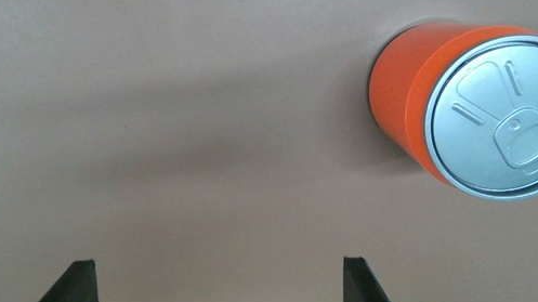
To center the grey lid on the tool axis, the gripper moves 10.4 inches right and 0.5 inches up.
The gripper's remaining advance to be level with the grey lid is 9.3 inches.
